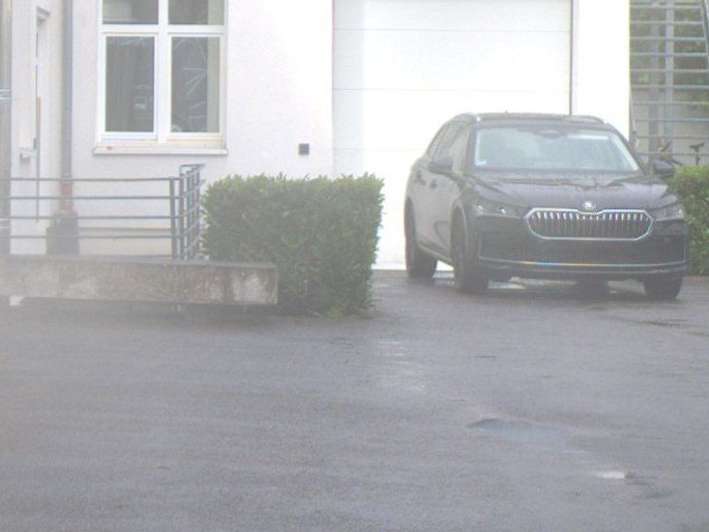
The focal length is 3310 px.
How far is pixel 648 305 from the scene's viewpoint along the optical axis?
25853mm

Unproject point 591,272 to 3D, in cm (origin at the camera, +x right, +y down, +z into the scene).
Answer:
(186, 5, 2635)

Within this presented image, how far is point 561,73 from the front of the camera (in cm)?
3398

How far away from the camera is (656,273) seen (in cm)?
2628

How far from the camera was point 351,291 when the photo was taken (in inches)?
923

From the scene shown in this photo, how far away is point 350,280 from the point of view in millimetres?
23383

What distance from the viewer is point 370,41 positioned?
33.9 metres

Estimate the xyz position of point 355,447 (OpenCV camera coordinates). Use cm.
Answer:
(0, 79, 1460)

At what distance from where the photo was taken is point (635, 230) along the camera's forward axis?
26.4 m

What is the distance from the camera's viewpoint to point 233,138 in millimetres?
33611

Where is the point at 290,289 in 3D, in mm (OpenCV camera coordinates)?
(-422, 157, 21908)

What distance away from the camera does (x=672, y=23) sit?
38855 millimetres
